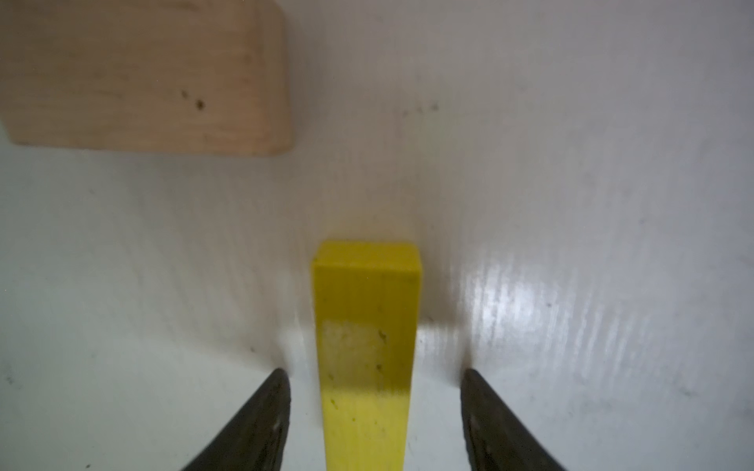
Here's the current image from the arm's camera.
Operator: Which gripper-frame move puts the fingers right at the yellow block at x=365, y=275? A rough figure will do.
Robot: 2mm left, 51mm up and 10mm back in the gripper frame.
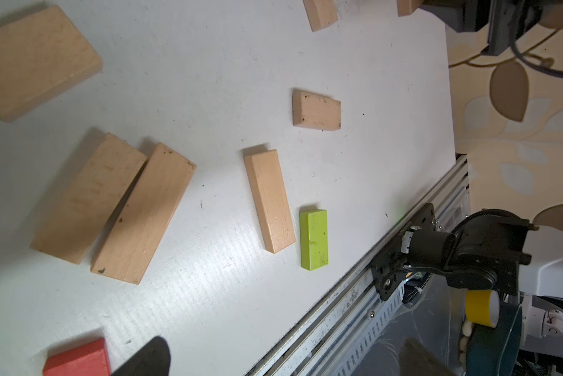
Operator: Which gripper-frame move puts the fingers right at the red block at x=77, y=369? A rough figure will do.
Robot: 126mm left, 57mm down and 27mm forward in the gripper frame.
